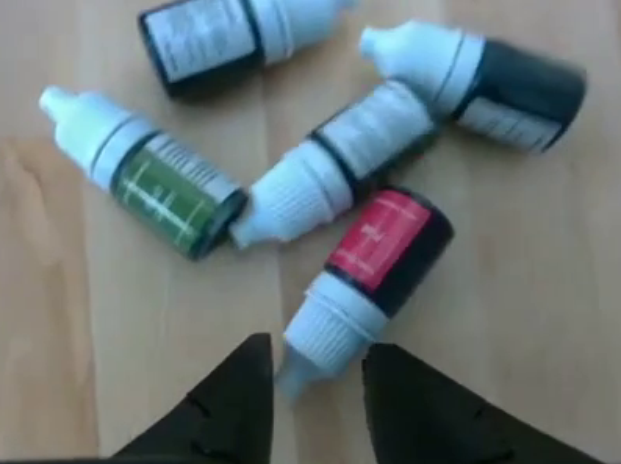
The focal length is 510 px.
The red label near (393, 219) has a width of 1 centimeter.
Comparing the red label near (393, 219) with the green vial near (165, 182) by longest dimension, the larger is the green vial.
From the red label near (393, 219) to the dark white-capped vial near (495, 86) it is 4 centimeters.
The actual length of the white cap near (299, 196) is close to 3 centimeters.
